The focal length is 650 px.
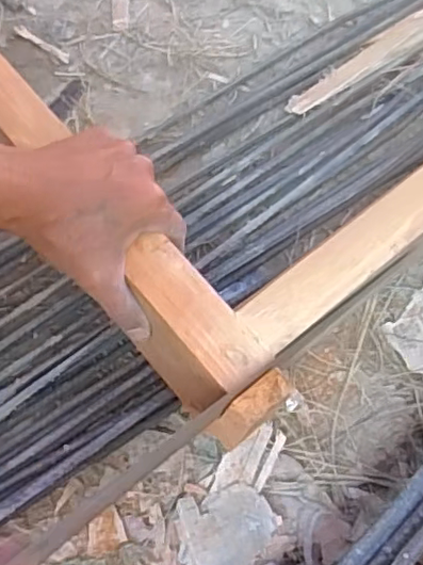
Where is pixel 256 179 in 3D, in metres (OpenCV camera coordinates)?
(0.044, -0.102, 0.649)

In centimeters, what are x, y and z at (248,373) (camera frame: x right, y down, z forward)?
(2.4, 5.9, 41.9)

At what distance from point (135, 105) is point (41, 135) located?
261 millimetres

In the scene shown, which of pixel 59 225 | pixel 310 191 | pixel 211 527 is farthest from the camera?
pixel 310 191

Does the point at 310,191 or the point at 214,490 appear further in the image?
the point at 310,191

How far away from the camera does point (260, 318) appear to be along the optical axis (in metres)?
0.438

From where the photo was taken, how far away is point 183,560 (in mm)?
514

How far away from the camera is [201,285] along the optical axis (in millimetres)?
445

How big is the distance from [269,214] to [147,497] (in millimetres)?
279

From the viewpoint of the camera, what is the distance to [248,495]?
530 millimetres

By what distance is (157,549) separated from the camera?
513 mm

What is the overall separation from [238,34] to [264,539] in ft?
1.841

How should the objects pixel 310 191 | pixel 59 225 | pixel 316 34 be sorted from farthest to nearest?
pixel 316 34, pixel 310 191, pixel 59 225

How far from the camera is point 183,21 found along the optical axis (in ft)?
2.550

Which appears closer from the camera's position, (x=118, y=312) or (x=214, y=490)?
(x=118, y=312)

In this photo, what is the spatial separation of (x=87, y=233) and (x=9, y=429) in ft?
0.697

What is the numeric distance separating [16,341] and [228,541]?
0.243 meters

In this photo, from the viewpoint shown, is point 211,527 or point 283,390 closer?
point 283,390

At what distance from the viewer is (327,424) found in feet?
1.866

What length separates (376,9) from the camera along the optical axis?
2.581 ft

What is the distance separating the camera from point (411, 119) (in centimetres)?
69.7

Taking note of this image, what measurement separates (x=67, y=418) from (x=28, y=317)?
0.314 feet

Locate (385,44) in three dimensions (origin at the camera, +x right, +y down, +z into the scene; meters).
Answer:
(0.196, -0.269, 0.741)
